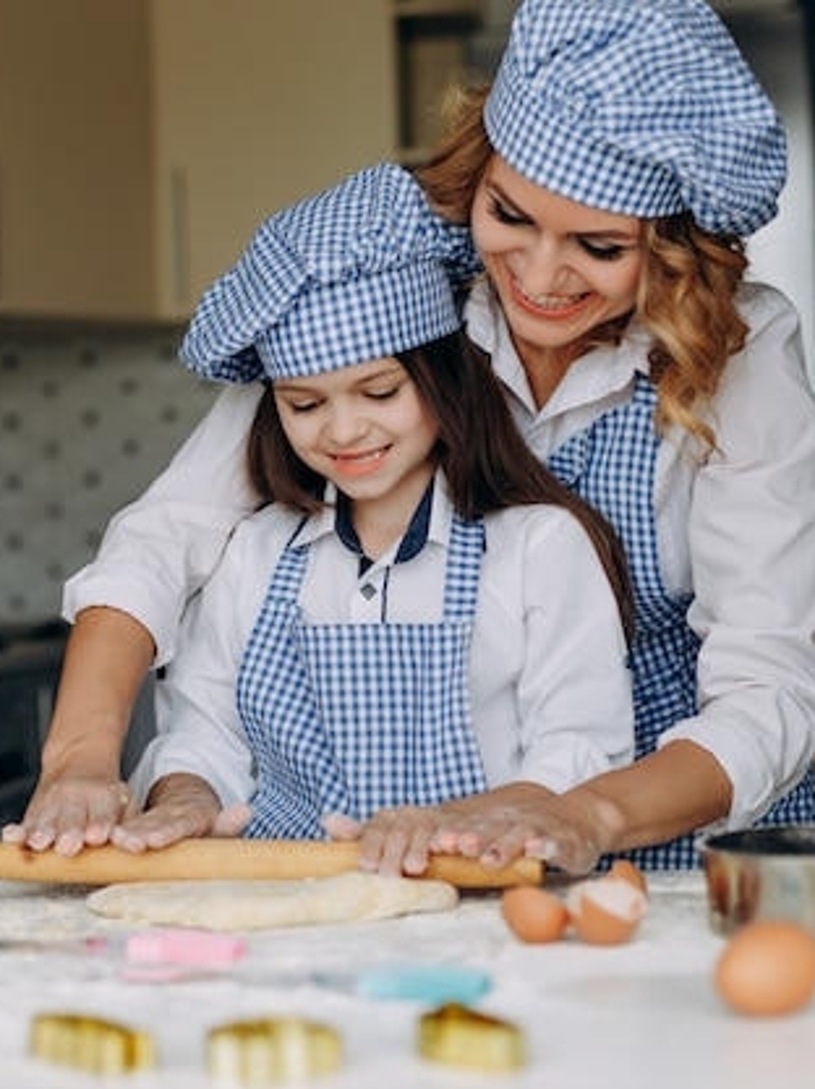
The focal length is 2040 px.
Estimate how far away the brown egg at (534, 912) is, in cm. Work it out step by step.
Edge pixels: (501, 915), (568, 915)
True span ~ 3.7 cm
Apparent span = 568 - 501 = 67 px
Depth = focal length * true span / apparent span = 2040 * 3.7 / 67 = 112.7 cm
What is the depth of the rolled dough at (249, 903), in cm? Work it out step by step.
Edge pixels: (92, 912), (458, 893)
True span ~ 21.7 cm
Apparent span = sqrt((458 - 92)**2 + (912 - 893)**2) = 366 px
Depth = focal length * true span / apparent span = 2040 * 21.7 / 366 = 121.0 cm
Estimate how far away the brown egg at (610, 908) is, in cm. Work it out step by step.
Edge pixels: (565, 905), (645, 905)
True span ~ 4.3 cm
Apparent span = 645 - 565 = 80 px
Depth = focal length * true span / apparent span = 2040 * 4.3 / 80 = 109.7 cm
